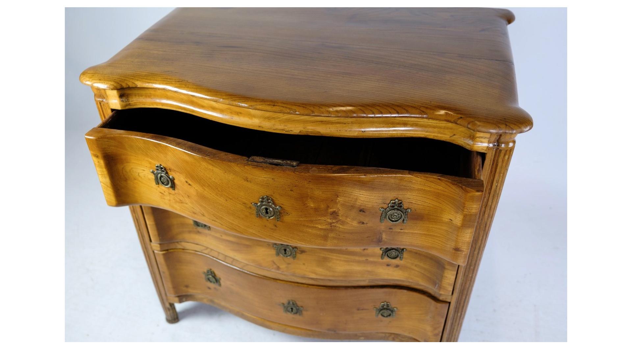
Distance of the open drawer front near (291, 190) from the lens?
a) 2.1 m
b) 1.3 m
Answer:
b) 1.3 m
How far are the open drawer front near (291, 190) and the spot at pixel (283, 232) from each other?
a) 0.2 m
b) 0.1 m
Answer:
b) 0.1 m
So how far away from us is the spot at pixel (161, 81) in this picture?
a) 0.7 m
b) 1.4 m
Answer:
b) 1.4 m
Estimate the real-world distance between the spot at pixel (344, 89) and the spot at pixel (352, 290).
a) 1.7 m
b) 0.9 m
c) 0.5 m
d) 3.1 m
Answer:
c) 0.5 m
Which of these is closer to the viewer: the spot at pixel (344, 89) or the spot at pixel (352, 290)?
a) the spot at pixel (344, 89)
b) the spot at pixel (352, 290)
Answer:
a) the spot at pixel (344, 89)
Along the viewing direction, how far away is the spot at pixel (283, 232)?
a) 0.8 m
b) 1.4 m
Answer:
b) 1.4 m
